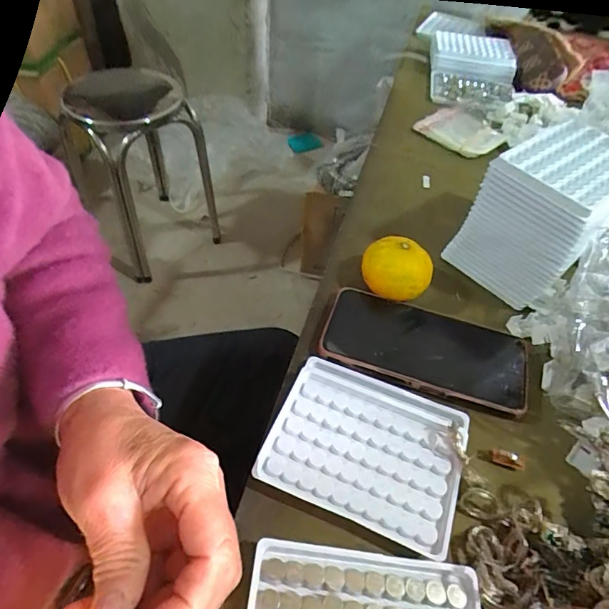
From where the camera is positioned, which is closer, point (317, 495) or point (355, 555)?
point (355, 555)

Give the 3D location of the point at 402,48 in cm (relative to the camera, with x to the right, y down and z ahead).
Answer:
(14.9, -38.8, 69.0)

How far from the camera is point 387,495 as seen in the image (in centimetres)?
30.2

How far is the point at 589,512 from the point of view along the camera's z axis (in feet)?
1.011

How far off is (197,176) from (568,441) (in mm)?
1482

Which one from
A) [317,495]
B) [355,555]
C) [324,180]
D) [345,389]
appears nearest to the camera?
[355,555]

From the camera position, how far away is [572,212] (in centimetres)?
34.8

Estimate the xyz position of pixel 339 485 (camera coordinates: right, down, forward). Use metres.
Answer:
(0.023, 0.122, 0.305)

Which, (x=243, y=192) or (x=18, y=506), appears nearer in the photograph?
(x=18, y=506)

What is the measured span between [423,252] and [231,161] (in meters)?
1.311

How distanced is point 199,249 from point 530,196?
1255mm

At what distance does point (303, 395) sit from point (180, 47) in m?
1.531

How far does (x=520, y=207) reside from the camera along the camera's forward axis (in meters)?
0.384

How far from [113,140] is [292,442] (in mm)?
1004

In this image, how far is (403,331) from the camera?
452 mm

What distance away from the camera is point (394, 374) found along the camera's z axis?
1.191 ft

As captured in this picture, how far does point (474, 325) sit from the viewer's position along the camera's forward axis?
1.338 feet

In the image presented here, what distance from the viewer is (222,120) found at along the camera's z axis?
158.5 centimetres

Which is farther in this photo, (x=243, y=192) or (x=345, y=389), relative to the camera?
(x=243, y=192)

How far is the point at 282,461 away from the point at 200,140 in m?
1.144

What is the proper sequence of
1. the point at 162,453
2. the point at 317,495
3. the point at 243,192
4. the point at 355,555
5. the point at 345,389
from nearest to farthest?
the point at 162,453 < the point at 355,555 < the point at 317,495 < the point at 345,389 < the point at 243,192

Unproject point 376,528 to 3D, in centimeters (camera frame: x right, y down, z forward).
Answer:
(4.5, 14.1, 28.8)

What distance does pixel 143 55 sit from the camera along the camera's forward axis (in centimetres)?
160.8
